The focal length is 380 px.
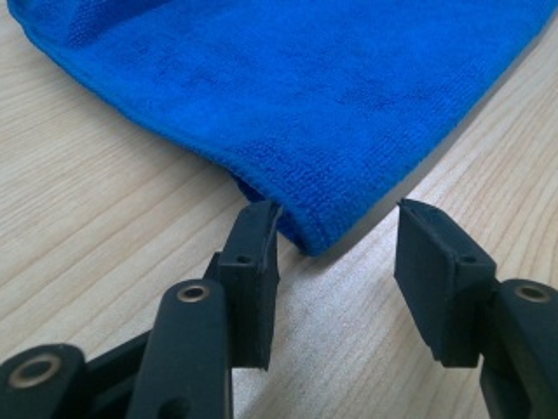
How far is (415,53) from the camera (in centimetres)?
16.2

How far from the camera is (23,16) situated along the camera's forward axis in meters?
0.176

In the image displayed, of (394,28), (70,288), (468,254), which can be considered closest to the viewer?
(468,254)

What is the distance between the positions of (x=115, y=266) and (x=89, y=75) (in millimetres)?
89

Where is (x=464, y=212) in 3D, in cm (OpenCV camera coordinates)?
(6.4, 0.1, 12.7)

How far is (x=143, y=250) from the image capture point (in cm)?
12.8

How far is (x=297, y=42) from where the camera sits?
0.173 meters

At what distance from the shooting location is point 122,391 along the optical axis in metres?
0.063

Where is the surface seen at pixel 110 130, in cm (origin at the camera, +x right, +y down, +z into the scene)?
(-6.8, -3.2, 15.6)

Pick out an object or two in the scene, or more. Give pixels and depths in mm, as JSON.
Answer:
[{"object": "blue cloth", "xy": [313, 96], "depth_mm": 149}]

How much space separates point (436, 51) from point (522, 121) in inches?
1.84

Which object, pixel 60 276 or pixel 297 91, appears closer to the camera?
pixel 60 276

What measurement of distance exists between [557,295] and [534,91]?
0.126m

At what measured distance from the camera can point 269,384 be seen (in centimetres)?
10.4

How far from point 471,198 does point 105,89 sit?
14.8 centimetres

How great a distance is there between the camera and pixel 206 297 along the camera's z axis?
0.224 feet

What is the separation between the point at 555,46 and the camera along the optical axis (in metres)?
0.168

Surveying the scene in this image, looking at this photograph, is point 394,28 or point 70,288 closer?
point 70,288
